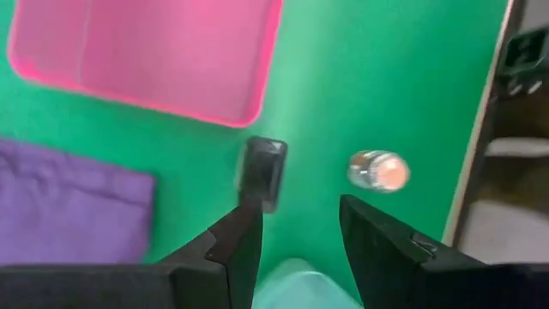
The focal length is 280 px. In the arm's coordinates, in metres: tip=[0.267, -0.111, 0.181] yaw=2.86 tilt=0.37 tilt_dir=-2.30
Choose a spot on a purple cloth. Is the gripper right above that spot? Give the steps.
Purple cloth: at (77, 201)
Where the gripper would land: (267, 179)
Offset right in the image ≈ -0.170 m
Offset up in the image ≈ -0.024 m
Image right, in the arm's axes = (cos(yaw), sin(yaw)) = (cos(2.86), sin(2.86)) = (-0.961, 0.278)
Image up, in the arm's axes = (-sin(yaw), cos(yaw)) = (-0.278, -0.961)
Move = offset right × image right + offset up × image up = -0.170 × (-0.961, 0.278) + (-0.024) × (-0.278, -0.961) = (0.170, -0.024) m
Target = tip + move = (0.267, -0.111) + (0.170, -0.024) = (0.437, -0.135) m
Length of the move = √(0.170² + (-0.024)²) = 0.172 m
Lined up (within 0.02 m)? 0.172 ≥ 0.02, so no
